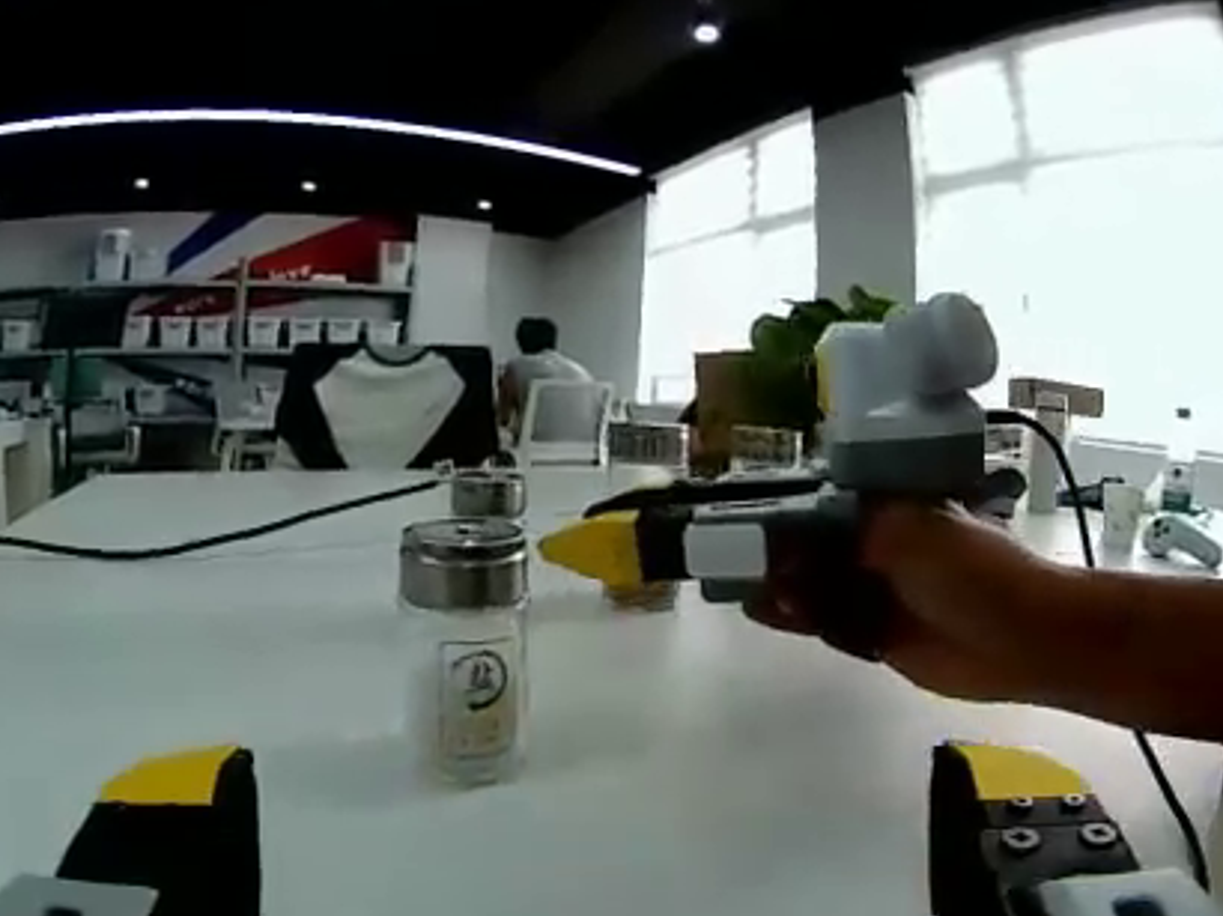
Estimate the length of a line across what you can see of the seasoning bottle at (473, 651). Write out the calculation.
True span: about 3.9 cm
Endpoints: (407, 651), (523, 651)
Span in the image = 523 - 407 = 116 px
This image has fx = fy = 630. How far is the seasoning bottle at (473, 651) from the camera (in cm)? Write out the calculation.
Distance = focal length * true span / span in the image = 630 * 3.9 / 116 = 21.2 cm
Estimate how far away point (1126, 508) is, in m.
0.62
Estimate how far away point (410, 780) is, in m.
0.20
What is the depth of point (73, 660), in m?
0.23
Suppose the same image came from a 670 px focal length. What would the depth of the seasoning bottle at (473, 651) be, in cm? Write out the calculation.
Distance = focal length * true span / span in the image = 670 * 3.9 / 116 = 22.5 cm
